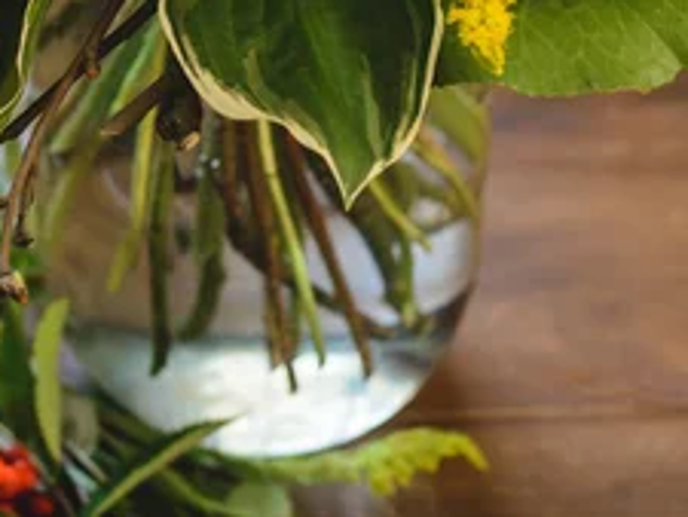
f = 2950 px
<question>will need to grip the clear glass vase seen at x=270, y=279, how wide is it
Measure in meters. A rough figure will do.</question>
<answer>0.12</answer>
